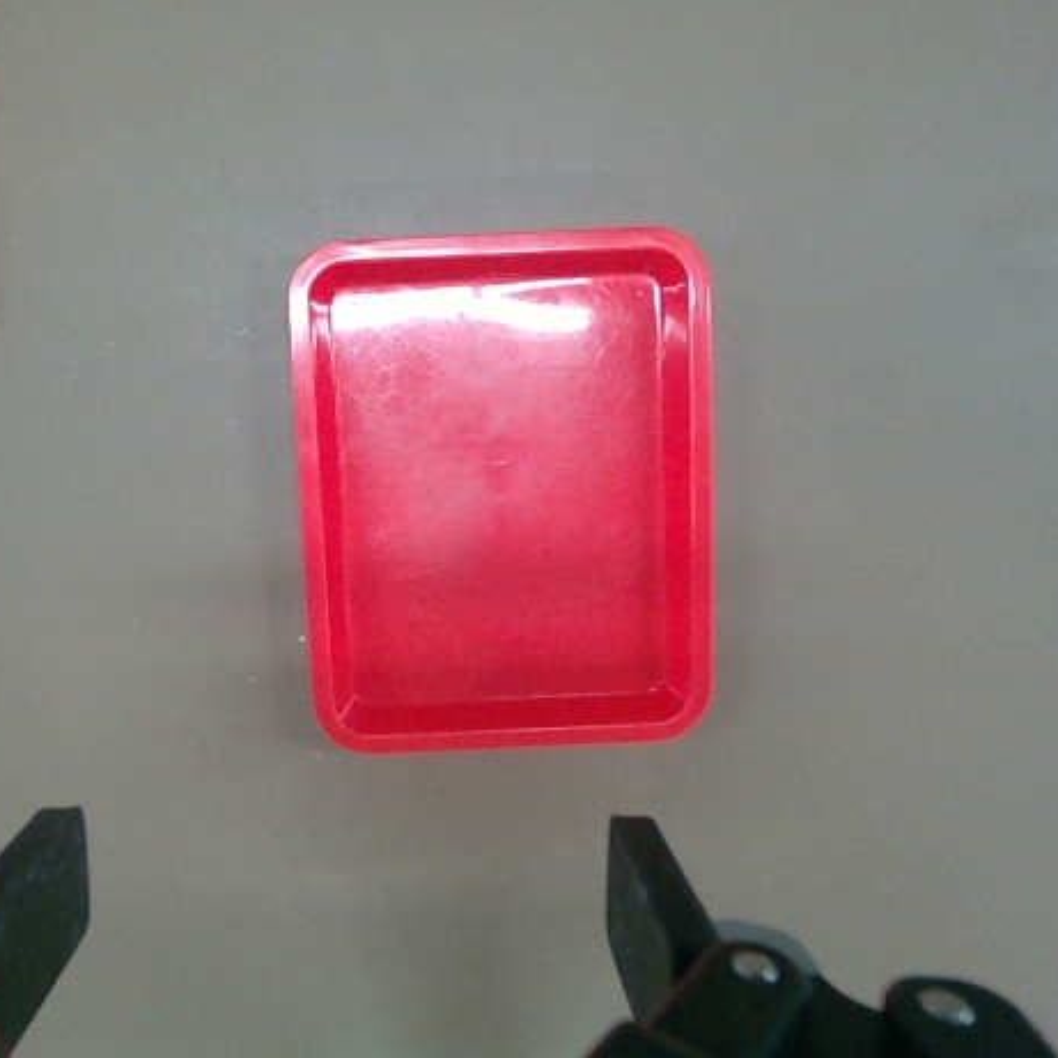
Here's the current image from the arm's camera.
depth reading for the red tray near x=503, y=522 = 601 millimetres
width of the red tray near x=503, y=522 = 267 millimetres
